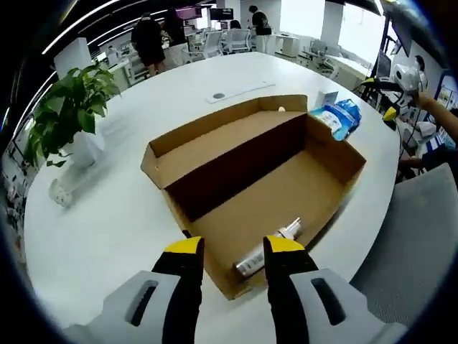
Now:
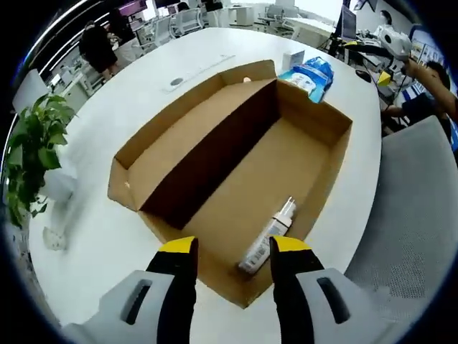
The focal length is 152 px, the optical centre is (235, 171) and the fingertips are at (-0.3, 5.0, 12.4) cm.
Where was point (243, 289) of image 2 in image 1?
[234, 287]
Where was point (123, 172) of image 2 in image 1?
[154, 158]
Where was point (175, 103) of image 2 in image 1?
[214, 114]
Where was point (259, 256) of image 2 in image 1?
[256, 262]
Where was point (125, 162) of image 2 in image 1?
[158, 151]
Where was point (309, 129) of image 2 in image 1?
[327, 163]
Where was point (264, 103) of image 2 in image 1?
[292, 133]
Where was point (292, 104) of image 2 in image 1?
[317, 139]
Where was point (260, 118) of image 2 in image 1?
[286, 145]
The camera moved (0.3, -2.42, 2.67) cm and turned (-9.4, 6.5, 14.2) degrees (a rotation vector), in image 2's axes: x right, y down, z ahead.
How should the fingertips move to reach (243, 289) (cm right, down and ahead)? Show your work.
Same point in image 1: (234, 287)
Lens distortion: too large to triangulate
Depth: about 13.5 cm
Right of the camera: about 1.0 cm
Down from the camera: about 13.6 cm
Offset = (right, down, depth) - fingertips = (1.0, 13.6, 13.5) - (-0.3, 5.0, 12.4) = (1.3, 8.6, 1.1) cm
Is that point where the fingertips would close? no
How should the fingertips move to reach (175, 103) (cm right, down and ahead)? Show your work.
Same point in image 1: (214, 114)
Lens distortion: too large to triangulate
Depth: about 27.0 cm
Right of the camera: about -12.2 cm
Down from the camera: about -13.9 cm
Offset = (right, down, depth) - fingertips = (-12.2, -13.9, 27.0) - (-0.3, 5.0, 12.4) = (-11.9, -18.9, 14.6) cm
Is that point where the fingertips would close? no
